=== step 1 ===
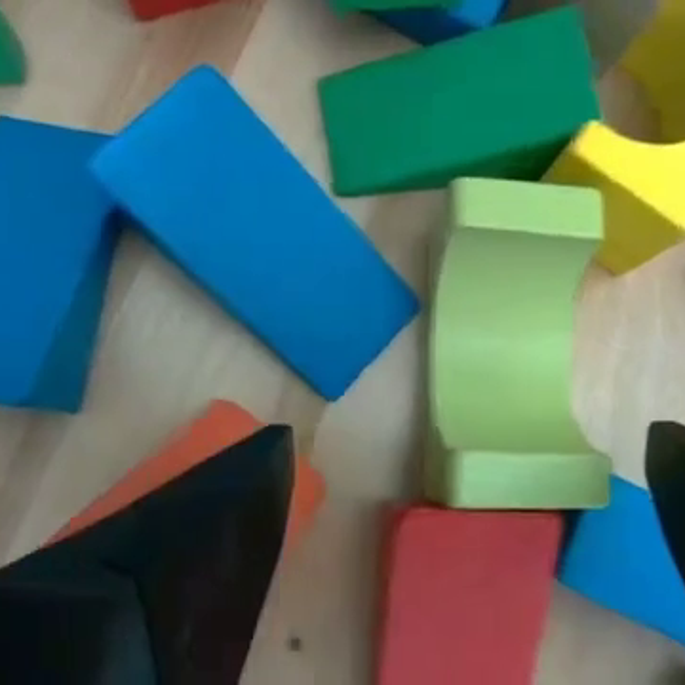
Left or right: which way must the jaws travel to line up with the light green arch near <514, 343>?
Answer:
right
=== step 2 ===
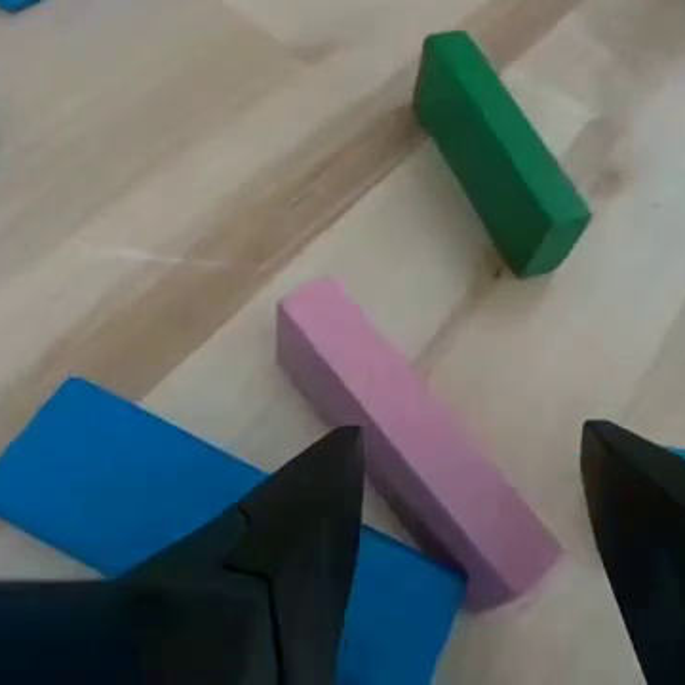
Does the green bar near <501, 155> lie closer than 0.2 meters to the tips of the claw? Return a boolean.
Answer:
true
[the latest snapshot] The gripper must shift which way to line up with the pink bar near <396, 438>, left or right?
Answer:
left
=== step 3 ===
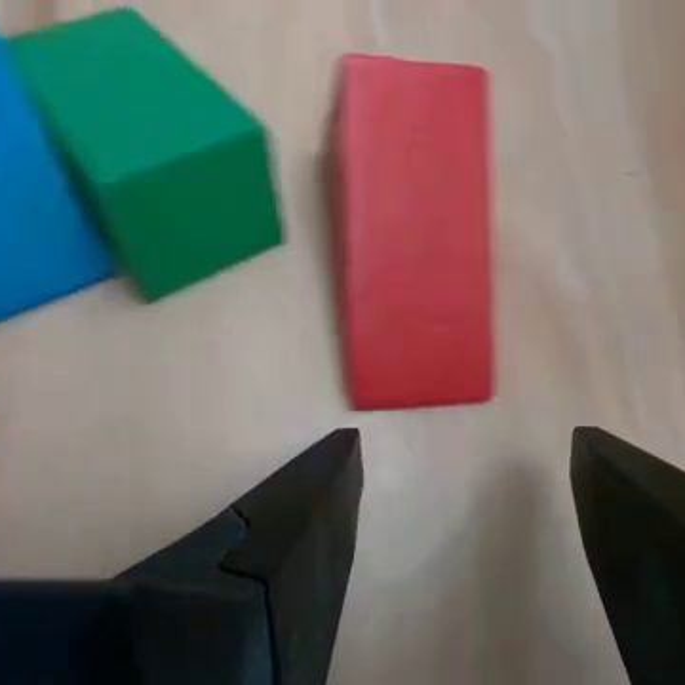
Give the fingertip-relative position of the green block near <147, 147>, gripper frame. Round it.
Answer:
0.05 meters left, then 0.05 meters up, then 0.01 meters forward
